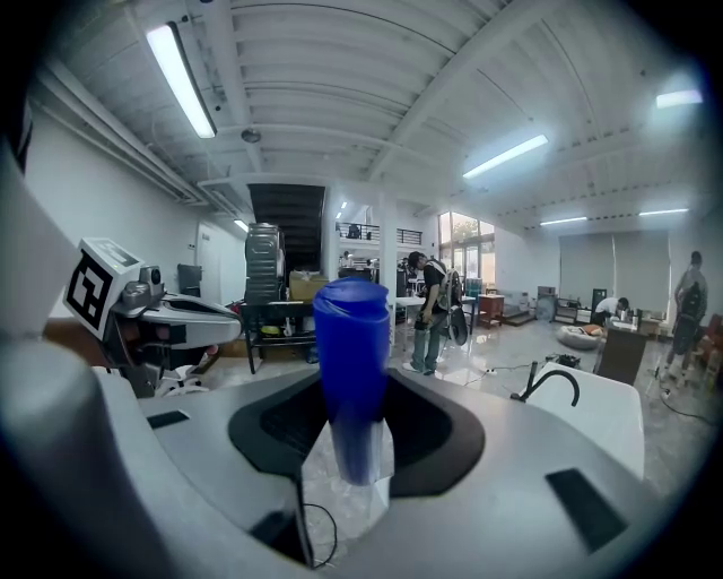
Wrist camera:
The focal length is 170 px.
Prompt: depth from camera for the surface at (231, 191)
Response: I'd estimate 257.8 centimetres.

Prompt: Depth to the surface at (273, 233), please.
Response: Roughly 240.6 centimetres.

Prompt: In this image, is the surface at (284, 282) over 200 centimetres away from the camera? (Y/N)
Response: Y

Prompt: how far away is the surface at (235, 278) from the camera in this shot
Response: Roughly 461.3 centimetres.

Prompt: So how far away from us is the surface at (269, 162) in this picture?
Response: Depth: 201.9 centimetres.

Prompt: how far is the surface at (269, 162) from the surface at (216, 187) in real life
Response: Looks like 120.2 centimetres.

